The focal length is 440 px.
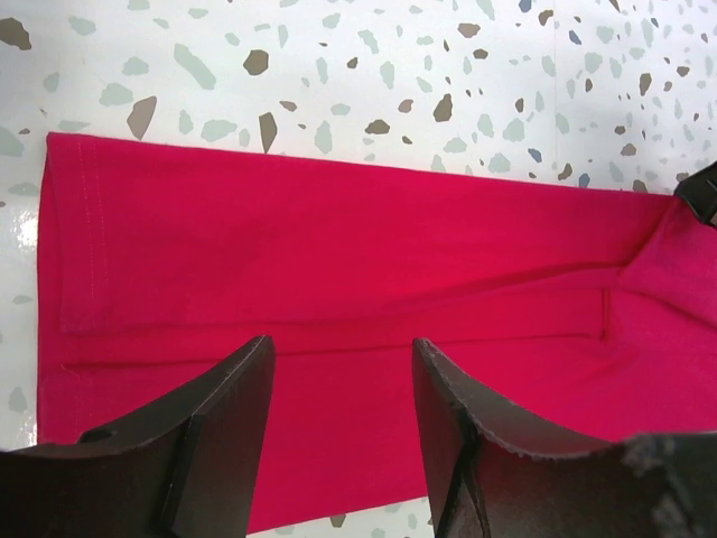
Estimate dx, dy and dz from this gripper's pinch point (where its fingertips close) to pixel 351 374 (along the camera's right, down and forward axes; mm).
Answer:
(-2, 46, 152)

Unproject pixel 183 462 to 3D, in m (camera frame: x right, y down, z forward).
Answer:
(-0.030, 0.032, 0.072)

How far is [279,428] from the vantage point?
0.925ft

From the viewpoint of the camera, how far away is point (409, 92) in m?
0.32

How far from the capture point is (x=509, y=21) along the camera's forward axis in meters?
0.36

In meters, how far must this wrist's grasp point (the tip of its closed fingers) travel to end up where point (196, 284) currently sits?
0.15

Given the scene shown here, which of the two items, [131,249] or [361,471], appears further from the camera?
[361,471]

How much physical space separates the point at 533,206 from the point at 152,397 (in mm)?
310

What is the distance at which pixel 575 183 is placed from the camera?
1.240ft

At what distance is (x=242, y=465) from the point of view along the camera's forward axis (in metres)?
0.11

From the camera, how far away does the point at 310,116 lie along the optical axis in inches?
11.58

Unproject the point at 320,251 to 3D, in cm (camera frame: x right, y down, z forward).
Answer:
(-3.0, -1.4, 29.4)

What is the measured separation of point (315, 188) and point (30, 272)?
16.9 cm

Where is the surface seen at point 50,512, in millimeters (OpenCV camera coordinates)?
(-34, 26, 47)

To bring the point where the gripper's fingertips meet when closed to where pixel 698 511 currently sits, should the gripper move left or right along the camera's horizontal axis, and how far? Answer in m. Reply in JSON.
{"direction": "right", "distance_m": 0.031}

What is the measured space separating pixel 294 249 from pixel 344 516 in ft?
0.61

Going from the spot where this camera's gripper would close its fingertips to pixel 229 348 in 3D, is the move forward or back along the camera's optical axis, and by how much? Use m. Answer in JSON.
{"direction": "forward", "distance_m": 0.124}

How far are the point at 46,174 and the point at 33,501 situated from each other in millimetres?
253

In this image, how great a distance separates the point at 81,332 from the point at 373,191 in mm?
200

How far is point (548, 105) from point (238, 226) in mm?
278

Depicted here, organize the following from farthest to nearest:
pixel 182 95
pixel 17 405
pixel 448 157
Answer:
pixel 448 157, pixel 182 95, pixel 17 405

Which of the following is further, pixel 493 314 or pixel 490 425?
pixel 493 314

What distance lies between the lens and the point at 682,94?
43.2cm

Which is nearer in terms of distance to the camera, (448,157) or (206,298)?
(206,298)

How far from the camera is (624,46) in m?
0.40

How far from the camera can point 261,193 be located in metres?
0.28

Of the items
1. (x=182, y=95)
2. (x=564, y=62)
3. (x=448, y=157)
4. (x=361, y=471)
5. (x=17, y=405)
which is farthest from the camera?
(x=564, y=62)
